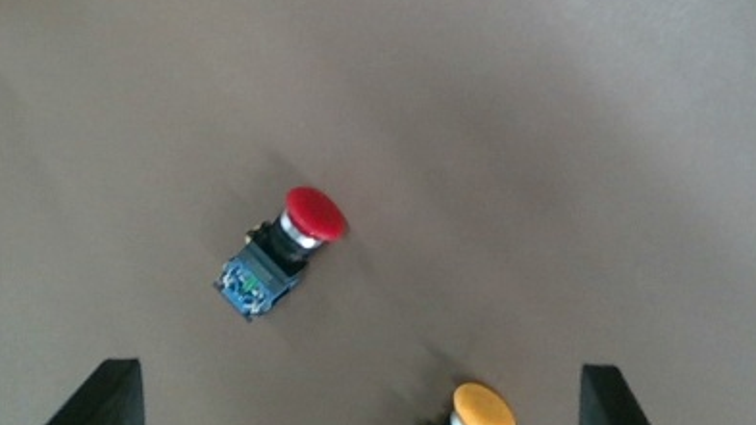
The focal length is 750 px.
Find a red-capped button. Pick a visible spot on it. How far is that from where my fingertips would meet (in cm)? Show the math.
Where the fingertips would meet: pixel (369, 383), depth ≈ 16.4 cm
Red-capped button: pixel (312, 214), depth ≈ 41.8 cm
Ahead = object depth − fingertip depth = 41.8 − 16.4 = 25.4 cm
Right of the fingertips ≈ -4.9 cm
Down from the fingertips ≈ -0.3 cm
Total distance = √(ahead² + right² + down²) = √(25.4² + (-4.9)² + (-0.3)²) = 25.9 cm
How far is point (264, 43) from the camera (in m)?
0.438
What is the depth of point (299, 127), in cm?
43.9
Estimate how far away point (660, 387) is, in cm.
40.9
